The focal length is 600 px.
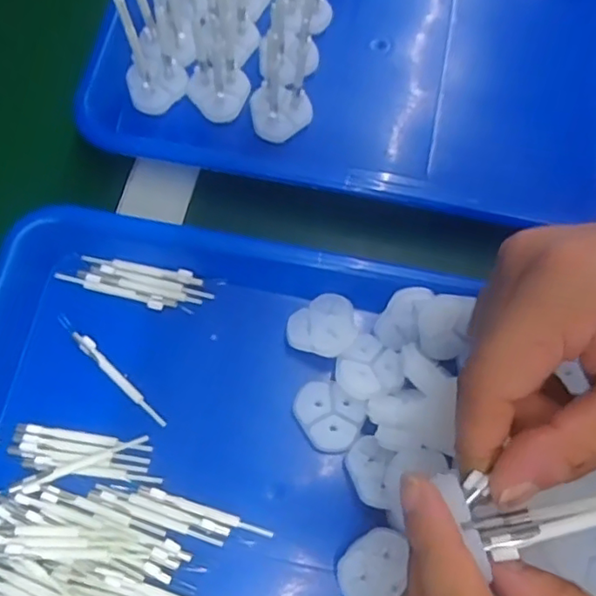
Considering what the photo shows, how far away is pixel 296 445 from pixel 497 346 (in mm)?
135

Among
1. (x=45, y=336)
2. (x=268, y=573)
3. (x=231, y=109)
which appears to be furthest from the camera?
(x=231, y=109)

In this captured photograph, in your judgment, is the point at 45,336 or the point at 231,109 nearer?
the point at 45,336

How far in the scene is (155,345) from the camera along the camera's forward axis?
1.045 feet

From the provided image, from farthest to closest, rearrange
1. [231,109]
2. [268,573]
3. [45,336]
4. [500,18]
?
[500,18]
[231,109]
[45,336]
[268,573]

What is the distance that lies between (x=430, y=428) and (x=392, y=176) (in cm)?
17.0

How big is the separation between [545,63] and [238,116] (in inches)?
8.22

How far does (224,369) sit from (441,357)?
114 mm

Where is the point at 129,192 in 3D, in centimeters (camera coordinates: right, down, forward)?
(-10.4, -6.5, 36.6)

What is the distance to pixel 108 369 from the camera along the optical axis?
310mm

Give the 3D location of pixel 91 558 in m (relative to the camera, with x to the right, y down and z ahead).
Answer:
(-0.097, 0.122, 0.267)

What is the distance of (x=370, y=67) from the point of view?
399mm

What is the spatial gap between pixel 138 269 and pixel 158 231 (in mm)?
25

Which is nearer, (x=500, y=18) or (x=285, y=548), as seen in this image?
(x=285, y=548)

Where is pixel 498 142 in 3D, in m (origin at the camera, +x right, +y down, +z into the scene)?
(0.123, -0.095, 0.386)

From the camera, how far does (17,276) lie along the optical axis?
322 mm

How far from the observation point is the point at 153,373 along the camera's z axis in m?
0.31

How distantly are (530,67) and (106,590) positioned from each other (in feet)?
1.32

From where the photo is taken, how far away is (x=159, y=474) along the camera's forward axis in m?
0.29

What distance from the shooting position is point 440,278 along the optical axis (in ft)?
1.04

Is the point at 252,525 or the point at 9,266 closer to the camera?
the point at 252,525

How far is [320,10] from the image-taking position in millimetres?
395

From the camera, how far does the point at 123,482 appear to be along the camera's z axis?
288 millimetres
